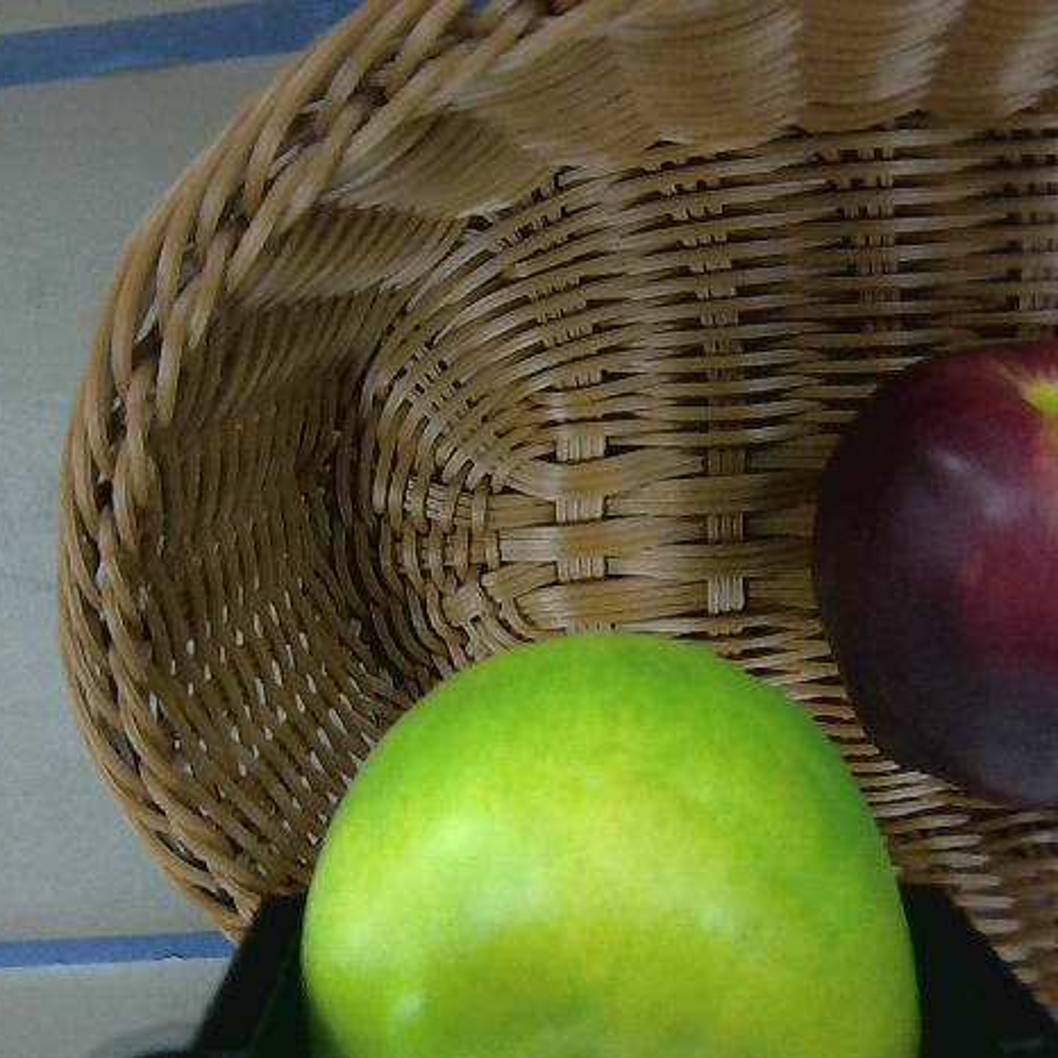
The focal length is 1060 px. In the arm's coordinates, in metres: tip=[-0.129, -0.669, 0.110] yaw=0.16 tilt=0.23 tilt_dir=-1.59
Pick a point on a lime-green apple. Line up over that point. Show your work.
Lime-green apple: pixel (607, 872)
Spot straight below the gripper: (583, 641)
Error right in the picture ≈ 0.000 m
Error up in the picture ≈ 0.033 m, after correcting for the viewing angle (in raw pixels, the point is below the landing spot)
Picture right, in the arm's axes = (cos(yaw), sin(yaw)) = (cos(0.16), sin(0.16)) = (0.987, 0.159)
Picture up, in the arm's axes = (-sin(yaw), cos(yaw)) = (-0.159, 0.987)
Move = error right × picture right + error up × picture up = 0.000 × (0.987, 0.159) + 0.033 × (-0.159, 0.987) = (-0.005, 0.033) m
Goal = tip + move = (-0.129, -0.669) + (-0.005, 0.033) = (-0.134, -0.636) m
Length of the move = √((-0.005)² + 0.033²) = 0.033 m
Lined up before moving (within 0.02 m)? 0.033 ≥ 0.02, so no
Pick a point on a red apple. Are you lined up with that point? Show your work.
Red apple: pixel (1029, 500)
Spot straight below the gripper: (583, 641)
Error right in the picture ≈ 0.072 m
Error up in the picture ≈ 0.056 m
Picture right, in the arm's axes = (cos(yaw), sin(yaw)) = (cos(0.16), sin(0.16)) = (0.987, 0.159)
Picture up, in the arm's axes = (-sin(yaw), cos(yaw)) = (-0.159, 0.987)
Move = error right × picture right + error up × picture up = 0.072 × (0.987, 0.159) + 0.056 × (-0.159, 0.987) = (0.062, 0.067) m
Goal = tip + move = (-0.129, -0.669) + (0.062, 0.067) = (-0.067, -0.602) m
Length of the move = √(0.062² + 0.067²) = 0.091 m
Lined up (within 0.02 m)? 0.091 ≥ 0.02, so no
